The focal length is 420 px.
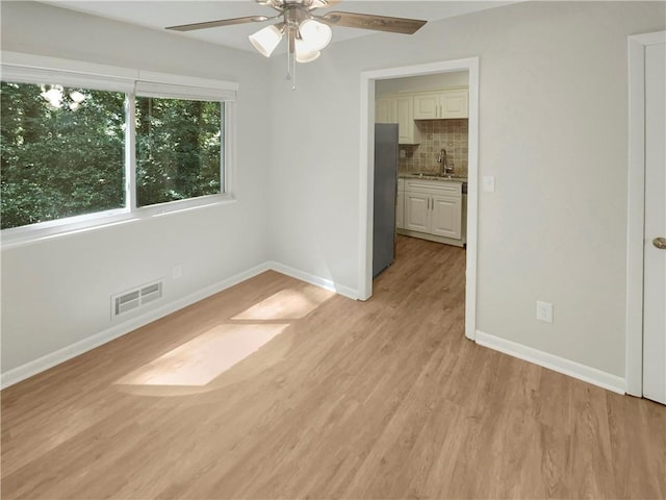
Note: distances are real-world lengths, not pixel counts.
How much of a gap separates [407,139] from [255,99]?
2803 mm

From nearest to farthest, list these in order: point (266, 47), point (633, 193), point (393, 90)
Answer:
point (266, 47), point (633, 193), point (393, 90)

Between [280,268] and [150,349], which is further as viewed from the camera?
[280,268]

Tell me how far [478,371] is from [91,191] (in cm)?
317

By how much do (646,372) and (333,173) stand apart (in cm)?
289

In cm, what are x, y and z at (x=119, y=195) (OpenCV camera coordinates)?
(-177, -45, 343)

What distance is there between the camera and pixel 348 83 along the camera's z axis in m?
3.80

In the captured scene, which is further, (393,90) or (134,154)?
(393,90)

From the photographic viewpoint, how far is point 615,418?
2357 millimetres

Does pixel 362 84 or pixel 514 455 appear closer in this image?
pixel 514 455

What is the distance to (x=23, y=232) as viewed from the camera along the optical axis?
280cm

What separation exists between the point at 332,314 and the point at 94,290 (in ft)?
6.33

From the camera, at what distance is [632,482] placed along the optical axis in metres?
1.92

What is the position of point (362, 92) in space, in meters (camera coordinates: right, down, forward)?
(0.26, -1.41, 3.70)

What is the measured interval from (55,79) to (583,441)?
3.88 meters

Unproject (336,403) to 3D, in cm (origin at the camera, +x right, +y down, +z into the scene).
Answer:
(2, 93, 250)

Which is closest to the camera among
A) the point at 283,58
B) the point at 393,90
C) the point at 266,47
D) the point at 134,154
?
the point at 266,47

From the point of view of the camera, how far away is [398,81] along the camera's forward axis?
6.36 meters

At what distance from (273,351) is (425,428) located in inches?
50.4

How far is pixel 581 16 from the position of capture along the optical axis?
249cm

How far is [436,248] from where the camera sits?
5.86 metres

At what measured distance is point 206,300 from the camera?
4.08 m

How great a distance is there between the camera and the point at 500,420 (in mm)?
2350
